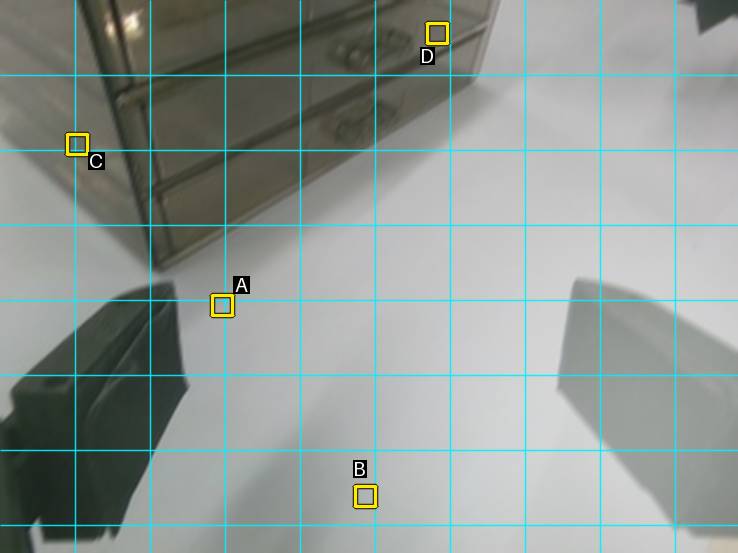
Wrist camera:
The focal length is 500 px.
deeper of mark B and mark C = mark C
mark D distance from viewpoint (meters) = 0.251
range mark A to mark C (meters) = 0.075
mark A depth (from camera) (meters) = 0.176
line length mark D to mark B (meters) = 0.216
